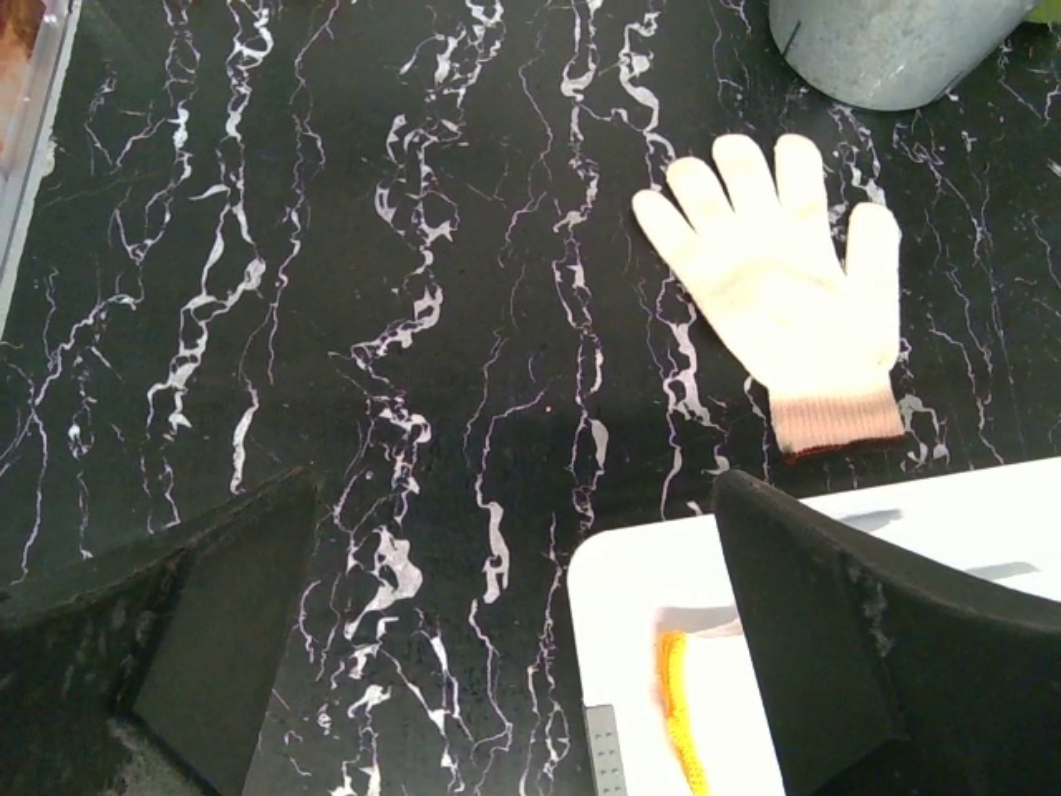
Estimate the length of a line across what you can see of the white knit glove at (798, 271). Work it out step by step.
Actual span ≈ 21.1 cm
Opposite edges: (716, 141), (901, 434)
Apparent span = √((901 - 716)² + (434 - 141)²) = 347 px
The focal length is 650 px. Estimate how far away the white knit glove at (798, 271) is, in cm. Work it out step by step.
Depth = focal length × actual span / apparent span = 650 × 21.1 / 347 = 39.5 cm
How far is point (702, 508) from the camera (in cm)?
35.5
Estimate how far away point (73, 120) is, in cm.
41.2
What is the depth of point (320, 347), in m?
0.374
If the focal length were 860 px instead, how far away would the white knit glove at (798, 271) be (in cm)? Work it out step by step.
Depth = focal length × actual span / apparent span = 860 × 21.1 / 347 = 52.3 cm
